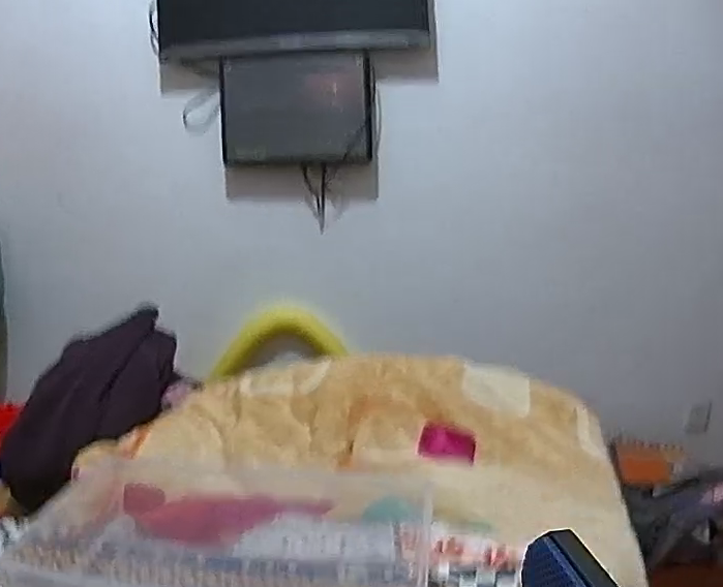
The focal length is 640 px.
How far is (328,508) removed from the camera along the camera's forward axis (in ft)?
1.475

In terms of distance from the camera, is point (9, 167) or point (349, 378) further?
point (9, 167)

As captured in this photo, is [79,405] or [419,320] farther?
[419,320]

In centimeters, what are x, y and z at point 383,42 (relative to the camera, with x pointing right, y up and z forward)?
(7.3, 64.5, 156.7)

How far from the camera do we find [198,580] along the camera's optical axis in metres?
0.424

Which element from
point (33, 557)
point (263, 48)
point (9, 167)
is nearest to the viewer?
point (33, 557)

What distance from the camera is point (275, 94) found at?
1602 mm

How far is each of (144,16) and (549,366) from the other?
1.523 meters

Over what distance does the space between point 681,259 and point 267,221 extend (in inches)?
46.92

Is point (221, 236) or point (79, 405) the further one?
point (221, 236)

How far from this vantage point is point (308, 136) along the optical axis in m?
1.620

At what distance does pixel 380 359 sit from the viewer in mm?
1052

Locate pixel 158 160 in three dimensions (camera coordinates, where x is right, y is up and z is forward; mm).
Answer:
(-560, 385, 1722)

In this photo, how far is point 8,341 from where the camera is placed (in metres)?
1.829

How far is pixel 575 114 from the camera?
1.643m

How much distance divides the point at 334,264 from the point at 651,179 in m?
0.936

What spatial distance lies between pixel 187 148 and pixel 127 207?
24.7 cm

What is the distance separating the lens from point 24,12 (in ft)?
5.411

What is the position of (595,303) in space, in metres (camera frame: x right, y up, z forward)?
(0.666, -0.015, 1.736)

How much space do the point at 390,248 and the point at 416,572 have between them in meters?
1.430

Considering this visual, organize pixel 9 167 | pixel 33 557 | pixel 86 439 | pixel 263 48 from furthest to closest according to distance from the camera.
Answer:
pixel 9 167, pixel 263 48, pixel 86 439, pixel 33 557

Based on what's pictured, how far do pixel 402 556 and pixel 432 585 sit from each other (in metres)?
0.035

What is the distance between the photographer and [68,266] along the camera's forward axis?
1783 mm
